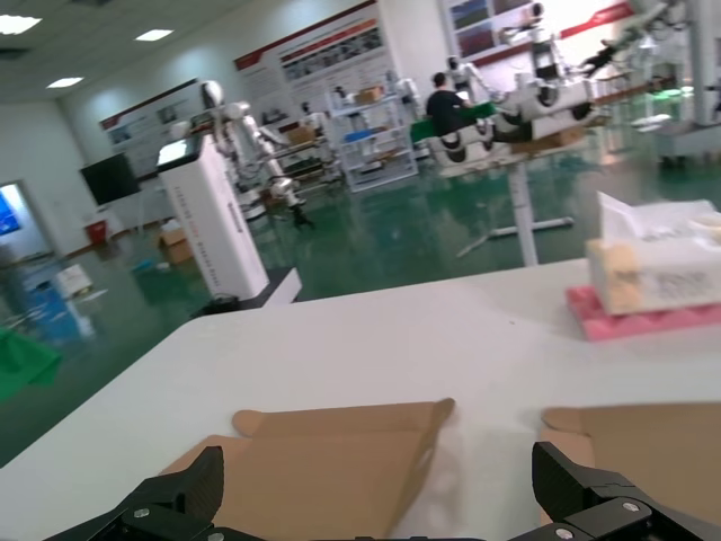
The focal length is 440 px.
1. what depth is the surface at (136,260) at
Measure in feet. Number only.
21.0
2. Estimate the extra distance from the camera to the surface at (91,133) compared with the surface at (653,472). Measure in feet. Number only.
19.9
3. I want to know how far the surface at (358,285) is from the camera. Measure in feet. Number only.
9.9
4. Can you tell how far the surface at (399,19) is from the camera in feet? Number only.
19.3
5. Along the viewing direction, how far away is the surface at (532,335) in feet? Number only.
2.0
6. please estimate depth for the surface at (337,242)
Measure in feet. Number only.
14.0
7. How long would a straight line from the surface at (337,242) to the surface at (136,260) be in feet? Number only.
12.2
